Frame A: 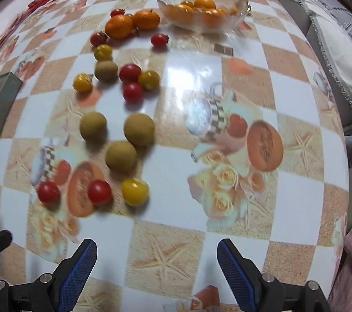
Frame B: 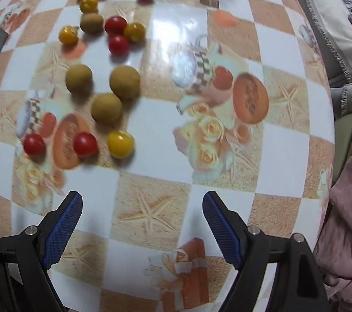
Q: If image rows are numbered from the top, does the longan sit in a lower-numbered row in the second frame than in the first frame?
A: yes
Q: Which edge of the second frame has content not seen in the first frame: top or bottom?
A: bottom
